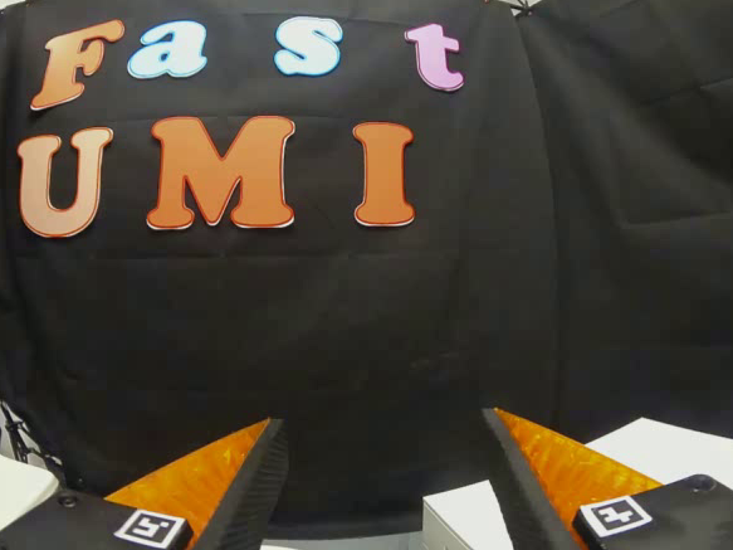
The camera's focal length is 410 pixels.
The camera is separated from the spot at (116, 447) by 1.028 m.
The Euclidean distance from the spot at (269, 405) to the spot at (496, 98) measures 1.426 m.
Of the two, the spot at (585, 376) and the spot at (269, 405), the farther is the spot at (585, 376).
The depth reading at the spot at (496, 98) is 1.355 m.
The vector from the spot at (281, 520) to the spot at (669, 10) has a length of 2.398 m.
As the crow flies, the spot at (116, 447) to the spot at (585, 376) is 1.608 m.
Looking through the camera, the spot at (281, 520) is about 1.143 m away.
